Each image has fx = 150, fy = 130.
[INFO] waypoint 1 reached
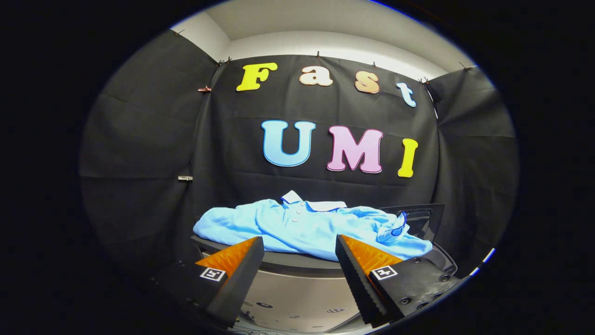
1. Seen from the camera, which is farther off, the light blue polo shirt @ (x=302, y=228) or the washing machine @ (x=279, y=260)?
The light blue polo shirt.
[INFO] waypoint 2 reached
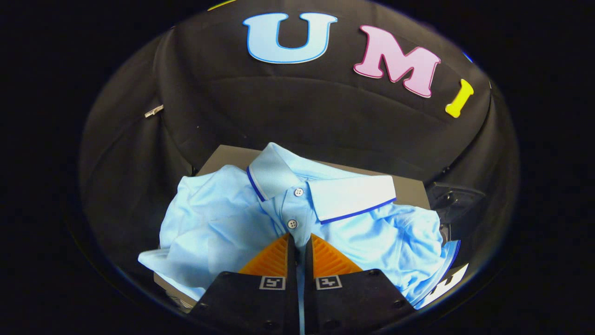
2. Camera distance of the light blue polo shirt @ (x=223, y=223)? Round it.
Approximately 15 cm.
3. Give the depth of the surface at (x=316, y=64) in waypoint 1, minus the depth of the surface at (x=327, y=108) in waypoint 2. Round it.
33 cm.
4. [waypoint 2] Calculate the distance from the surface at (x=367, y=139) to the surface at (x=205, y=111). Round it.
Approximately 83 cm.
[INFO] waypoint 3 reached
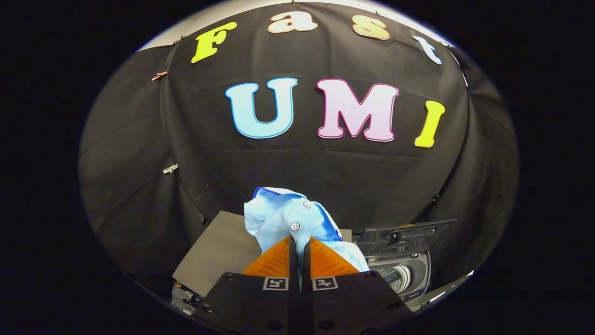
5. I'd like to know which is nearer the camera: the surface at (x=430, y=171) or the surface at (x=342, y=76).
The surface at (x=342, y=76).
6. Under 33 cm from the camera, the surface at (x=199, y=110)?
No.
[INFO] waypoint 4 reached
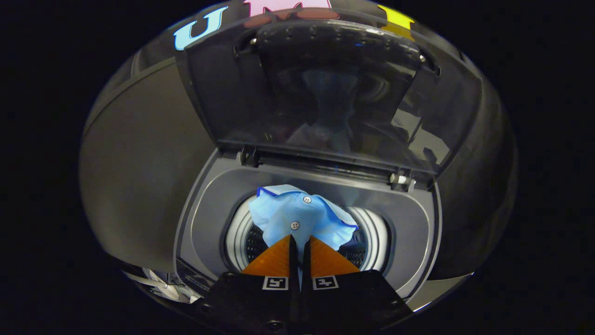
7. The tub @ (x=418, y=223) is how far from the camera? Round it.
Approximately 16 cm.
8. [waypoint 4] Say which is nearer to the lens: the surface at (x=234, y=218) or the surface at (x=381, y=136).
The surface at (x=381, y=136).
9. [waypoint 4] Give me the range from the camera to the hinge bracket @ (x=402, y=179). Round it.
Approximately 19 cm.
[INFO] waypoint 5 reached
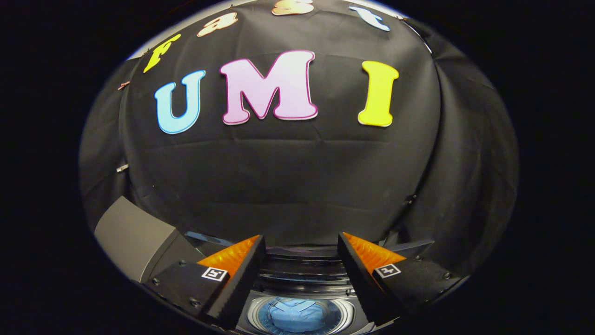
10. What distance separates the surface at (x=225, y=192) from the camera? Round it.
Approximately 67 cm.
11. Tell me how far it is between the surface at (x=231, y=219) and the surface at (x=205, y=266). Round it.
Approximately 78 cm.
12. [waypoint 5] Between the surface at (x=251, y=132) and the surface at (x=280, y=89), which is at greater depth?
The surface at (x=251, y=132).
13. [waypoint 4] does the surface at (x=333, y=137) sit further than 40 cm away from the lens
No.
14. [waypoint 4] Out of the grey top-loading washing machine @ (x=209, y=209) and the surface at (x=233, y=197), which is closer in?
The grey top-loading washing machine @ (x=209, y=209).
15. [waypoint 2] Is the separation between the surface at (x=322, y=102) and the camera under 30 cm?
No.
